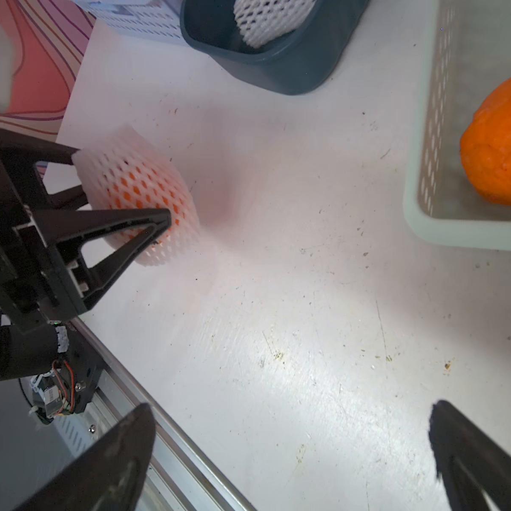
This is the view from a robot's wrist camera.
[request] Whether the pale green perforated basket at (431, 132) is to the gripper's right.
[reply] yes
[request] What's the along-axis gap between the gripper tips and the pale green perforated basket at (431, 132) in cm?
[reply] approx. 10.7 cm
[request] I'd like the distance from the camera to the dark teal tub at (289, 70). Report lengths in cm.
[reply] approx. 23.8 cm
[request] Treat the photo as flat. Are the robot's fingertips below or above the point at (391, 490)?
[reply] above
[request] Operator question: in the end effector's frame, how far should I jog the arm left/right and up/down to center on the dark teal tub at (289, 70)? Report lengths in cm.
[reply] 0.7 cm to the left, then 10.9 cm up
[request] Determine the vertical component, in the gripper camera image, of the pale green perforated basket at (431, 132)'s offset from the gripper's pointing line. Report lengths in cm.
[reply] 7.4 cm up
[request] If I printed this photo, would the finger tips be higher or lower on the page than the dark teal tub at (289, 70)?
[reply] lower
